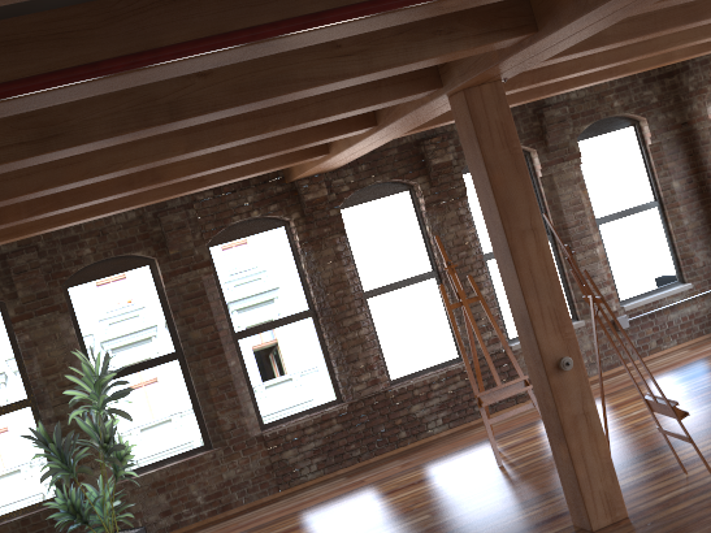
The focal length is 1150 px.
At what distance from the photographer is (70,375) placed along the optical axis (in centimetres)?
1147

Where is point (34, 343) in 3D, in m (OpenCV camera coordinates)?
(-3.11, 0.75, 11.40)

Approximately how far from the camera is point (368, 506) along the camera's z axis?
33.9ft

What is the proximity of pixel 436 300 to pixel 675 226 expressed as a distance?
313 centimetres

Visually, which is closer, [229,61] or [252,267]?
[229,61]

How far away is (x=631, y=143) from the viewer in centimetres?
1353

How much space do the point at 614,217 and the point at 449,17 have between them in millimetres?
7871

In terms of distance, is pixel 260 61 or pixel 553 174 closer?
pixel 260 61

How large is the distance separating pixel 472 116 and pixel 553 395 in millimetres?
1931

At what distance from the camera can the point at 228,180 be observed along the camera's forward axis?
10.1 metres

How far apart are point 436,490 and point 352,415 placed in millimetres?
2253

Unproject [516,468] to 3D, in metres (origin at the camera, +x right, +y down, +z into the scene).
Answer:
(1.41, 1.77, 10.02)

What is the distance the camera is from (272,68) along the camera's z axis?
5.69m

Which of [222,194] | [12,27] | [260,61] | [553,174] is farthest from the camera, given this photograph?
[553,174]

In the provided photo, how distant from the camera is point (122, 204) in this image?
32.2 feet

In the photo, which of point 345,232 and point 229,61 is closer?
point 229,61

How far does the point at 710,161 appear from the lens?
43.7 feet

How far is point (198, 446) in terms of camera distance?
11923mm

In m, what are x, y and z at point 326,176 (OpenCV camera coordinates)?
(-0.30, -0.96, 12.24)

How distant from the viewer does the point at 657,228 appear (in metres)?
13.5

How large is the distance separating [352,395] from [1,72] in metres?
8.65

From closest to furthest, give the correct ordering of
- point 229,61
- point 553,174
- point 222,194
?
point 229,61, point 222,194, point 553,174

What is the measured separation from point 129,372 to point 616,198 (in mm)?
5917
